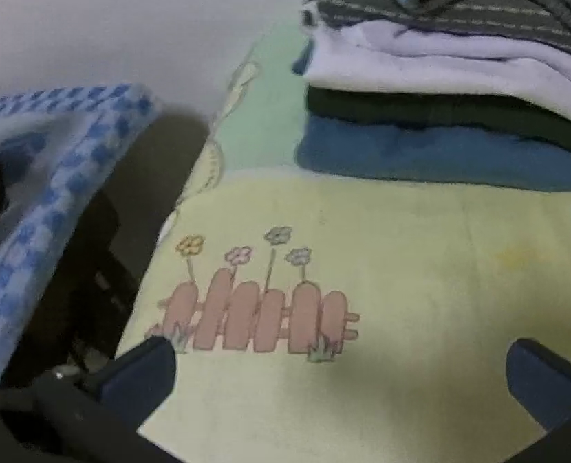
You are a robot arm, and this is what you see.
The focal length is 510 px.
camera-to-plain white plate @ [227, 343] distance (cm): No plain white plate in this image
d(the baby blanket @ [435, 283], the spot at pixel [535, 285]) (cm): 6.4
